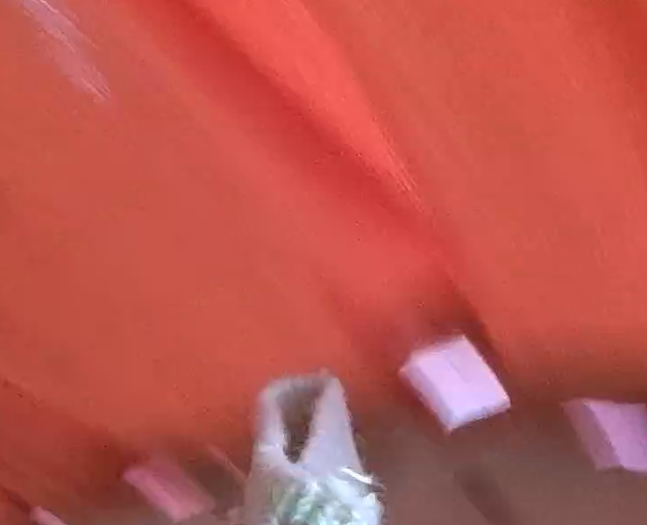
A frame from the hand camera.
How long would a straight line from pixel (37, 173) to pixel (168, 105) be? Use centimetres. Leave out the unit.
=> 7.1
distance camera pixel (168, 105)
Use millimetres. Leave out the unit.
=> 216
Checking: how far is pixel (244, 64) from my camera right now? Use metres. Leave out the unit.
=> 0.207
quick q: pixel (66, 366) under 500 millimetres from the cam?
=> Yes
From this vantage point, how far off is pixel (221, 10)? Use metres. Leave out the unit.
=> 0.192
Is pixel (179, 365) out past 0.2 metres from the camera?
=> Yes
